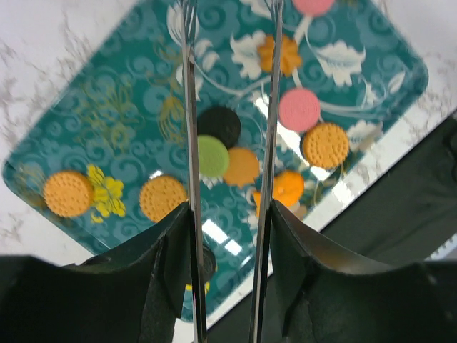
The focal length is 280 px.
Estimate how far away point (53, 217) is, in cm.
28.5
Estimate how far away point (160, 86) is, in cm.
28.1
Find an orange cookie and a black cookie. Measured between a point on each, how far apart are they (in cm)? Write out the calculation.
Orange cookie: at (67, 191), depth ≈ 28.0 cm
Black cookie: at (219, 123), depth ≈ 27.7 cm
Gap in the image plane ≈ 16.8 cm
Depth gap = 28.0 − 27.7 = 0.3 cm
Distance = √(gap in the image plane² + depth gap²) = √(16.8² + 0.3²) = 16.8 cm
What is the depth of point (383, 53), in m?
0.291
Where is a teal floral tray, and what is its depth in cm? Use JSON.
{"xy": [115, 126], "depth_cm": 28.4}
